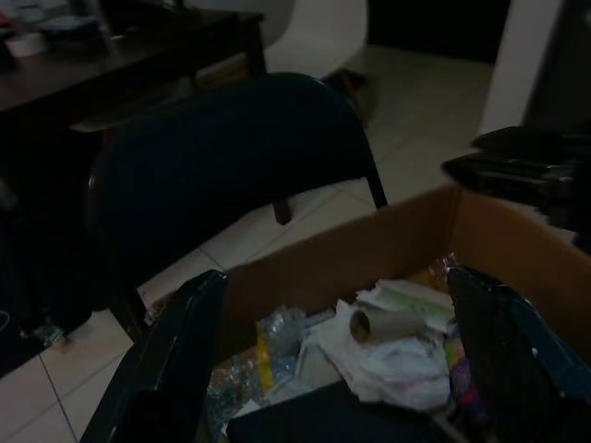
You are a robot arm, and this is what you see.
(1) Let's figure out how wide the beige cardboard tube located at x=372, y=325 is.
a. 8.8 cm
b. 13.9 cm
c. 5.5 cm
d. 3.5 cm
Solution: d. 3.5 cm
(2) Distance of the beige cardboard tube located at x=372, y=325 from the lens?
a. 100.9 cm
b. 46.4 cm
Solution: b. 46.4 cm
